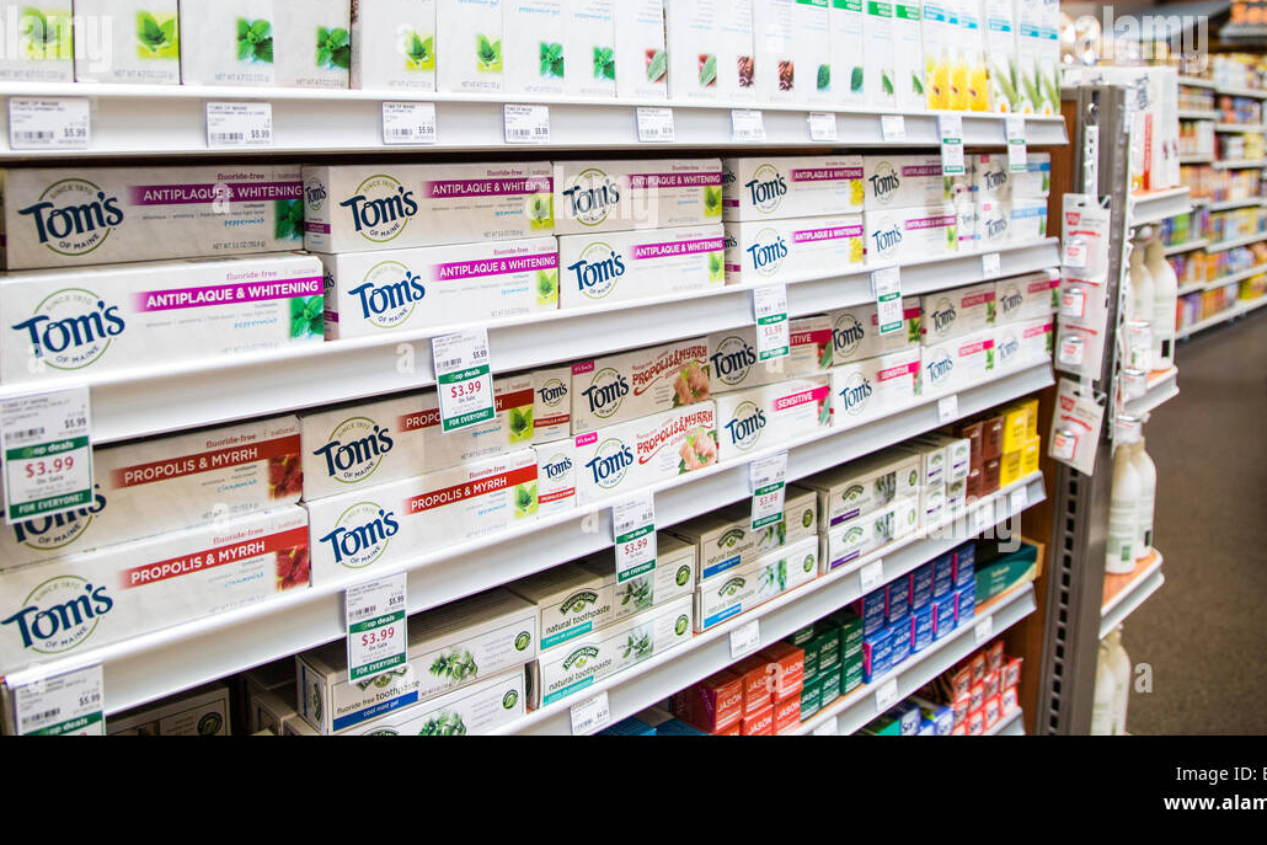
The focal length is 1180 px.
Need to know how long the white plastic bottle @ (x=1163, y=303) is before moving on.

Approx. 194 mm.

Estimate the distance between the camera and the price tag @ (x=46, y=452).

Approx. 697 mm.

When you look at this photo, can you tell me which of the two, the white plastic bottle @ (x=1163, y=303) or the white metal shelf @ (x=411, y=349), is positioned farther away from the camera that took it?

The white plastic bottle.

